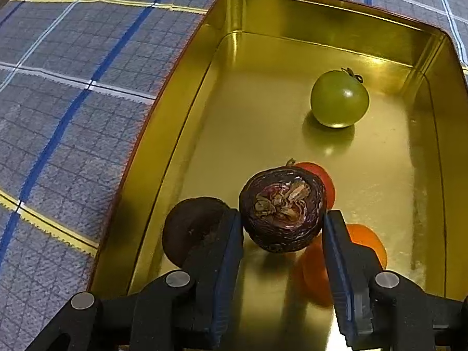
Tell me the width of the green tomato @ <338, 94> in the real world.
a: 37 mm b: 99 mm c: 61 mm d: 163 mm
a
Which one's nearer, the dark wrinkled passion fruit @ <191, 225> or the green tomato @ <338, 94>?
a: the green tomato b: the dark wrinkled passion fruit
b
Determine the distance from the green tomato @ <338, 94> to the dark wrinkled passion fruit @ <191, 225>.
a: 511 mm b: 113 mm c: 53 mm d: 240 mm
b
